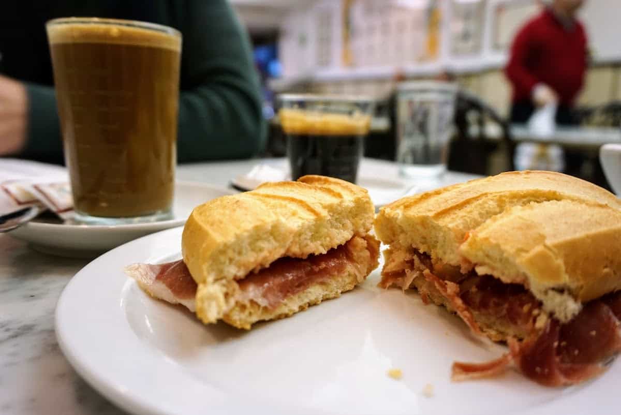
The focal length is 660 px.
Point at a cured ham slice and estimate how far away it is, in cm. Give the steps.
Pixel: (260, 281)
Opposite edges: (142, 287), (371, 263)
Size in the image = sqrt((371 - 142)^2 + (287 - 263)^2) = 230 px
True size ≈ 10.1 cm
Distance from the camera = focal length * true size / size in the image = 660 * 10.1 / 230 = 29.0 cm
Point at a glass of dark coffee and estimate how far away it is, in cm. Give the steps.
Pixel: (325, 133)
Opposite edges: (278, 114), (363, 149)
Size in the image = sqrt((363 - 278)^2 + (149 - 114)^2) = 92 px
True size ≈ 6.8 cm
Distance from the camera = focal length * true size / size in the image = 660 * 6.8 / 92 = 48.8 cm
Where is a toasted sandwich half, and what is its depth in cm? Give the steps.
Pixel: (269, 252)
Opposite edges: (145, 290), (372, 220)
Size in the image = sqrt((372 - 145)^2 + (290 - 220)^2) = 238 px
True size ≈ 10.4 cm
Distance from the camera = focal length * true size / size in the image = 660 * 10.4 / 238 = 28.8 cm
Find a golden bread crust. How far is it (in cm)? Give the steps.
Pixel: (272, 226)
Opposite edges: (183, 250), (369, 200)
Size in the image = sqrt((369 - 183)^2 + (250 - 200)^2) = 193 px
True size ≈ 8.6 cm
Distance from the camera = focal length * true size / size in the image = 660 * 8.6 / 193 = 29.4 cm
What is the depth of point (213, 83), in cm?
64.1
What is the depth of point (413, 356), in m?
0.259
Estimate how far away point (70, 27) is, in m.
0.345
